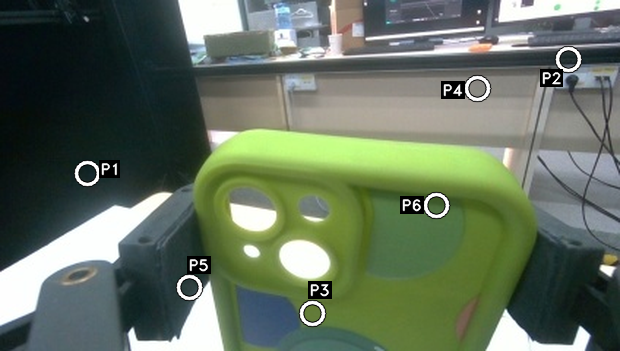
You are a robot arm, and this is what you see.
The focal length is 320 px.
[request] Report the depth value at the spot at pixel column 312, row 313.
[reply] approximately 8.7 cm
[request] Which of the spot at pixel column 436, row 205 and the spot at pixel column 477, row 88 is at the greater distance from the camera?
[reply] the spot at pixel column 477, row 88
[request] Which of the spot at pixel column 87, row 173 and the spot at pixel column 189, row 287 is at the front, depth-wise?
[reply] the spot at pixel column 189, row 287
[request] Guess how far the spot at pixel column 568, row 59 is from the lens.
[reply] approximately 89.6 cm
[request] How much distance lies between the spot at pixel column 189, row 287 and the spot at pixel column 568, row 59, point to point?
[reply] approximately 117.5 cm
